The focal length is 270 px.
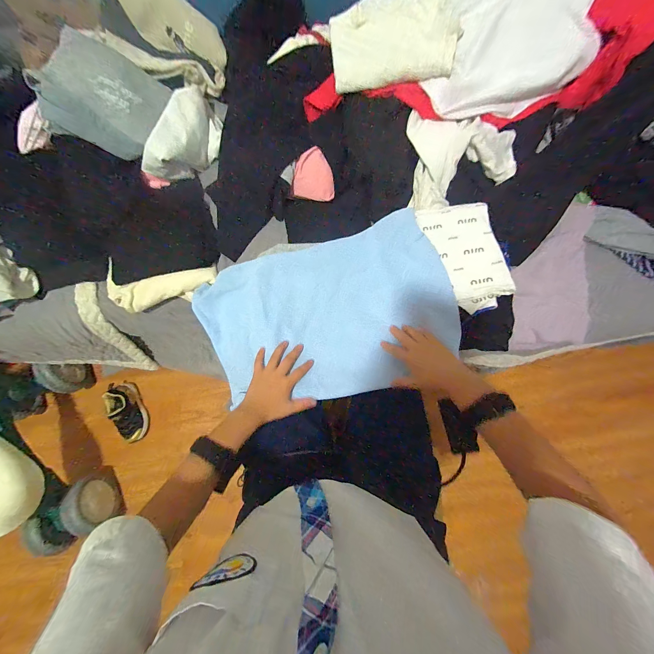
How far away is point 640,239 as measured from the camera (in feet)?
1.750

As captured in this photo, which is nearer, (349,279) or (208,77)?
(349,279)

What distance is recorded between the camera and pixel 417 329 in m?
0.458

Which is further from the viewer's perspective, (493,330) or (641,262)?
(641,262)

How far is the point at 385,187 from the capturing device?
0.548m

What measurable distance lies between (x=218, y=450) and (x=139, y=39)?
2.625 feet

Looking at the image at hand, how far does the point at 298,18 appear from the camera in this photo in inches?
21.75

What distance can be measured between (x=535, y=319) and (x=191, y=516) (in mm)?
639

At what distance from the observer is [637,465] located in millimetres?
673

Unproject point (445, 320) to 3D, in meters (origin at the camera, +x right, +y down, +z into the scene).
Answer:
(0.197, -0.011, 0.456)

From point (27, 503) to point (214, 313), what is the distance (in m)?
0.730

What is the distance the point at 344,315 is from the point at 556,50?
55.8 cm

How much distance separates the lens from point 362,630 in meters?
0.170

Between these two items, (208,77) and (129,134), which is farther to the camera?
(208,77)

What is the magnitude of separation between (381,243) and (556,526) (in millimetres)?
427

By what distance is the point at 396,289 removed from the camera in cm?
47.6

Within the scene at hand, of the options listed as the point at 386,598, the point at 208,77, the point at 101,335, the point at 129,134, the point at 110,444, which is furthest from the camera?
the point at 110,444

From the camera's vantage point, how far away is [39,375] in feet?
2.770

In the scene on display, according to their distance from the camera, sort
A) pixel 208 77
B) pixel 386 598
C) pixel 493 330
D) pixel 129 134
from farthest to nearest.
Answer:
pixel 208 77, pixel 129 134, pixel 493 330, pixel 386 598

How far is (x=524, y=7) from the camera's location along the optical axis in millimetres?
436

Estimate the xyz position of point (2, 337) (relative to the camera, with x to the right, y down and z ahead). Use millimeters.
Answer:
(-745, 24, 631)

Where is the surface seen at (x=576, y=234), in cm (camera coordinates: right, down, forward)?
(47.2, -17.5, 52.0)

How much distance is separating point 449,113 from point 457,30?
0.113 m
